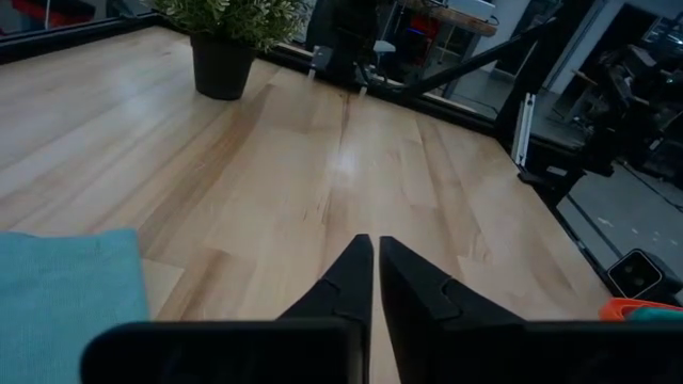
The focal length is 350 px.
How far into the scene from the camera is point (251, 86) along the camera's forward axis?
1.839ft

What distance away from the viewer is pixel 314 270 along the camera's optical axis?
0.280m

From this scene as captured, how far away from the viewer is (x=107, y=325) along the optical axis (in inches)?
7.37

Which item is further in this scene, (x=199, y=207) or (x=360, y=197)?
(x=360, y=197)

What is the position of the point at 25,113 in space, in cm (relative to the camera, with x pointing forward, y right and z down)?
(32.4, -30.2, -7.7)

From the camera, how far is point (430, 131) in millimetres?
656

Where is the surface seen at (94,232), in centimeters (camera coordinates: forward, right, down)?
(24.5, -17.8, 2.6)

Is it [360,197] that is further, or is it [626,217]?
[626,217]

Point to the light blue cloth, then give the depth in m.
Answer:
(64,304), 0.187 m

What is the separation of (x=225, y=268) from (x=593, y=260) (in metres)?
0.445

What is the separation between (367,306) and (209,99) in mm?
476

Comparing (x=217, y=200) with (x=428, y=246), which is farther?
(x=428, y=246)

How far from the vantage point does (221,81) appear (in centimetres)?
46.8

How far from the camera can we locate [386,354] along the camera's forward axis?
23.9 centimetres

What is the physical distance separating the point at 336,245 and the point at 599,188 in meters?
4.360

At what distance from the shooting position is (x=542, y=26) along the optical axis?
0.642 metres

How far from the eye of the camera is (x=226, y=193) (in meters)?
0.323

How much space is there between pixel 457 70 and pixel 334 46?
0.823ft
